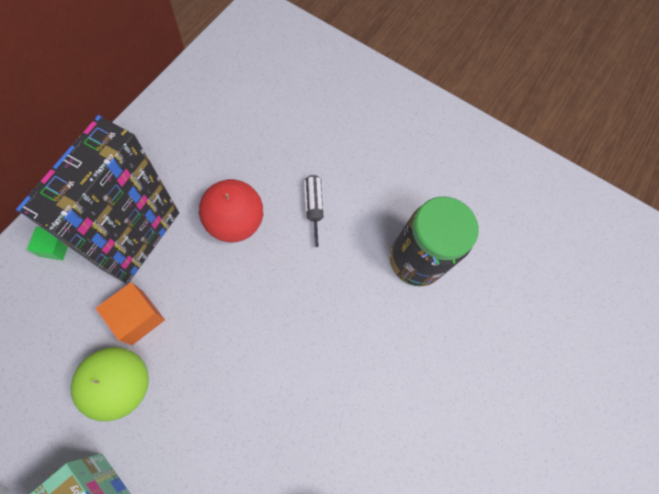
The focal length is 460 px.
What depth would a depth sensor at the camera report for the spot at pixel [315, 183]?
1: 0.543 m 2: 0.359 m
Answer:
1: 0.543 m
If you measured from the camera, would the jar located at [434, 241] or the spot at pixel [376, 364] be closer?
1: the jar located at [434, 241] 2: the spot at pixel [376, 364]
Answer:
1: the jar located at [434, 241]
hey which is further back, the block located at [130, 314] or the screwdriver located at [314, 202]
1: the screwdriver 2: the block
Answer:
1: the screwdriver
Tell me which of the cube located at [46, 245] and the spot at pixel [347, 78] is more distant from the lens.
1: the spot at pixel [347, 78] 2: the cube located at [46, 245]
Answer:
1: the spot at pixel [347, 78]
